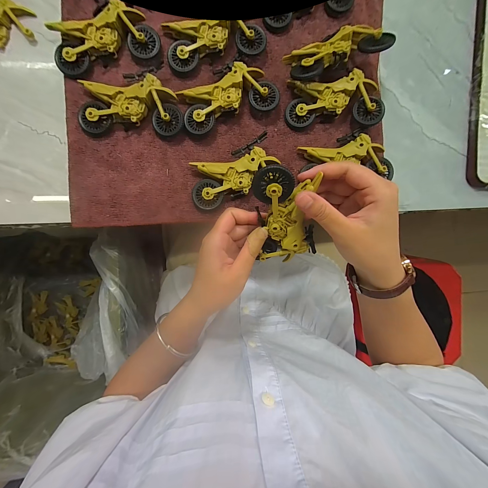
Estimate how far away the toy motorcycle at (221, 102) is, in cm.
26.1
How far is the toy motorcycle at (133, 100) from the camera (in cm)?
25.2
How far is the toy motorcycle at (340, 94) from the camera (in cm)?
26.8
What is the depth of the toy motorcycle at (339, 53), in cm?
26.0
